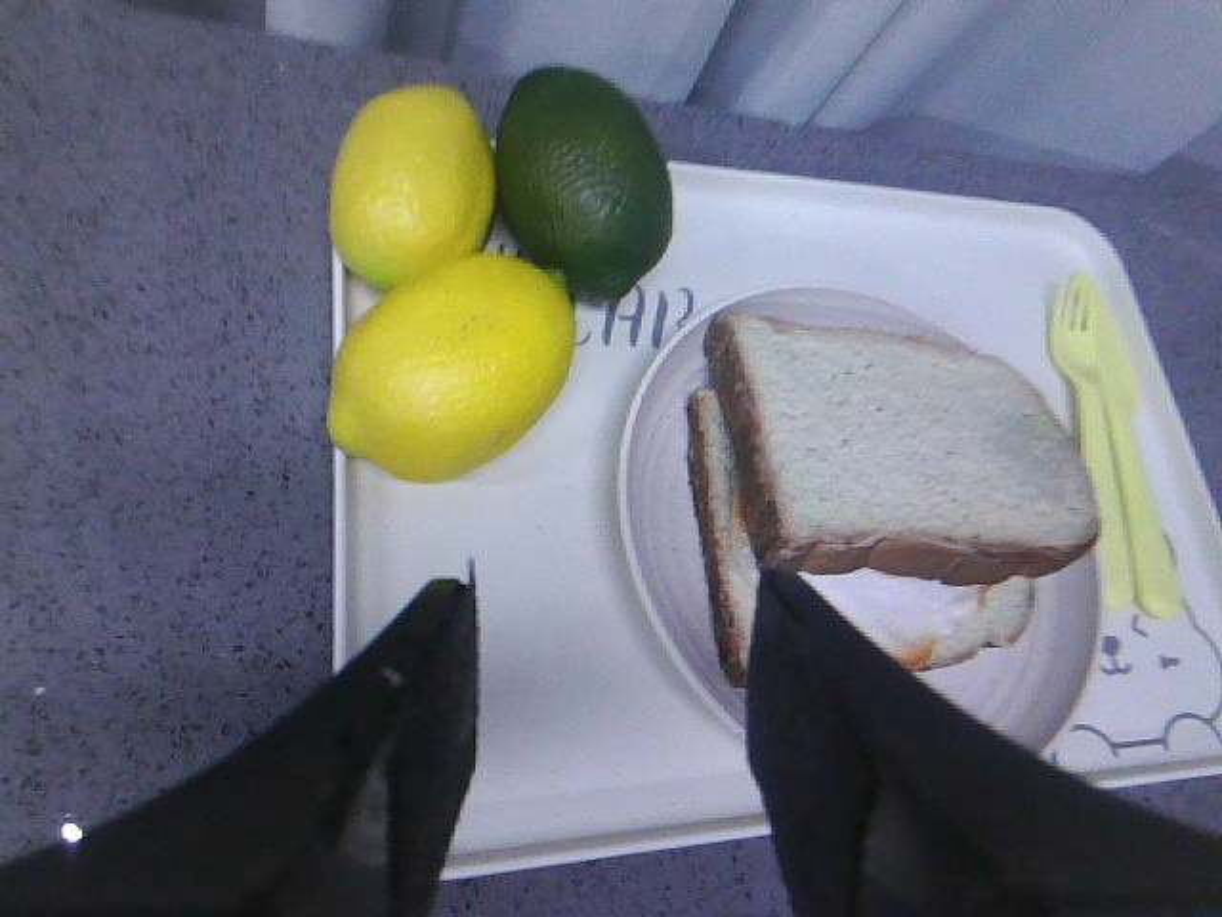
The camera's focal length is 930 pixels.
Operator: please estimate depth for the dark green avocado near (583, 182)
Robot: 32.6 cm
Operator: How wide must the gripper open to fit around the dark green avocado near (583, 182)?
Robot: 7.6 cm
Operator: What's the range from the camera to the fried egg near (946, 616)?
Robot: 34.9 cm
